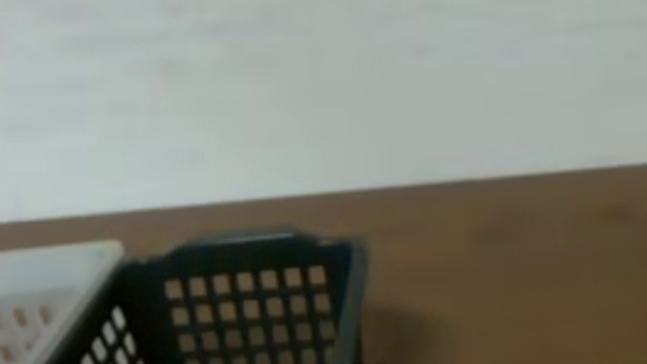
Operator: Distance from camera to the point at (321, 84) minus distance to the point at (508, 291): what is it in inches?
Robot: The point at (321, 84) is farther by 4.9 inches.
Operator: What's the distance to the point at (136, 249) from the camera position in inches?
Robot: About 23.9 inches.
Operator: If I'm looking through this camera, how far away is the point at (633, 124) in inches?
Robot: Roughly 22.5 inches from the viewpoint.
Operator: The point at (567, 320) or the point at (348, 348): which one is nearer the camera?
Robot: I'd say the point at (348, 348).
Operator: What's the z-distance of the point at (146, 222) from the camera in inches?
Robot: Roughly 25.4 inches.
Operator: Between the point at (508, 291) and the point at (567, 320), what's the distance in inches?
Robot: 1.9 inches or so.
